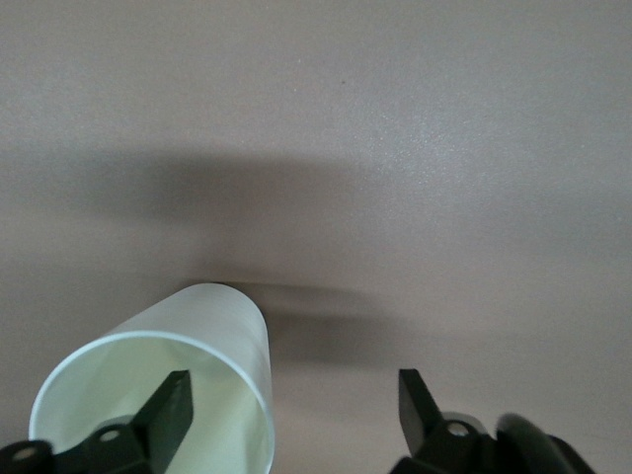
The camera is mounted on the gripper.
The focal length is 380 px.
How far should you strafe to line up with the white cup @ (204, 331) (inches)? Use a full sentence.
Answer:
Laterally, the white cup @ (204, 331) lies away from the gripper tips by 1.0 inches left.
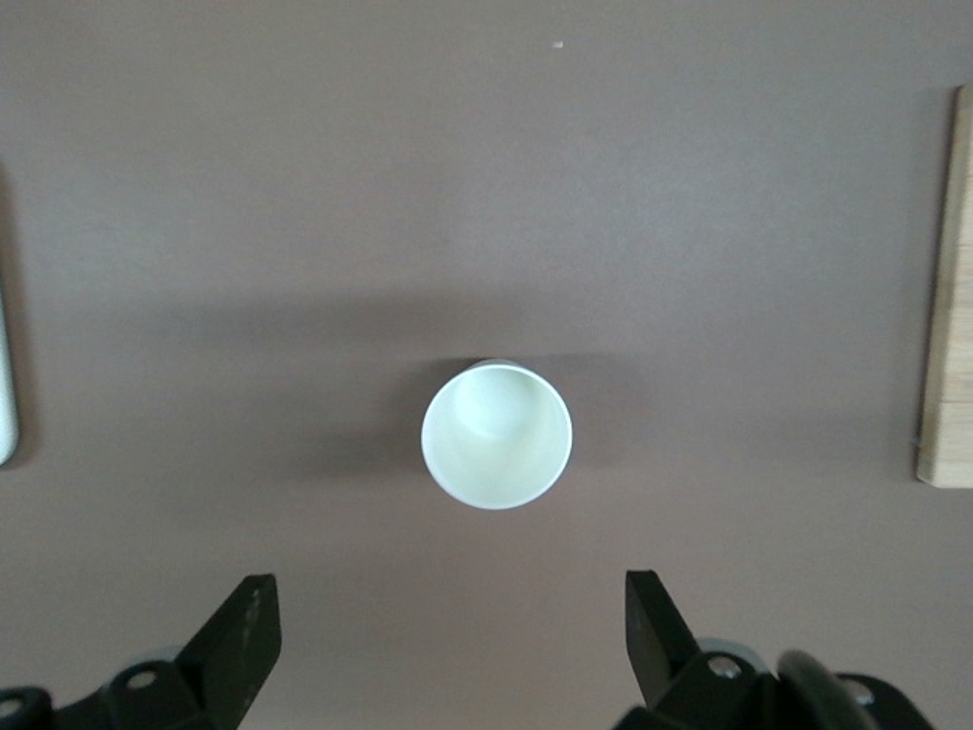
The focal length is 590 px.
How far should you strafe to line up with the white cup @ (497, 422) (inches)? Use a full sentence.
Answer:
Laterally, the white cup @ (497, 422) lies away from the gripper tips by 0.7 inches right.
